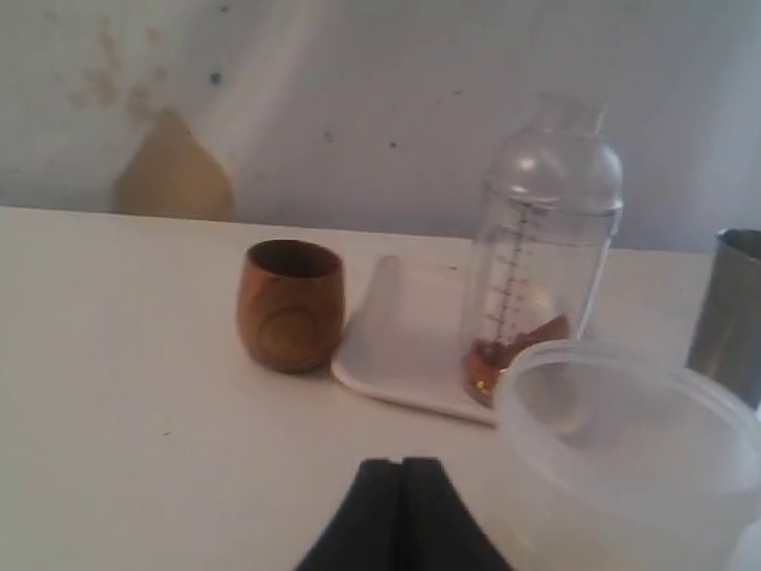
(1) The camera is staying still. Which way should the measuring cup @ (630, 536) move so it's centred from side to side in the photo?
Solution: Left.
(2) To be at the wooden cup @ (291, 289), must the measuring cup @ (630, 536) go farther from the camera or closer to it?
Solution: Farther.
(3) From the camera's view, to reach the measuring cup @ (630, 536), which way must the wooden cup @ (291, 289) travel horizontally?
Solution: Right.
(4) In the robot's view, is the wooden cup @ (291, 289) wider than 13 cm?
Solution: No.
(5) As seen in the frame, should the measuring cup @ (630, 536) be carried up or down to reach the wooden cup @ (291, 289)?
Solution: Up.
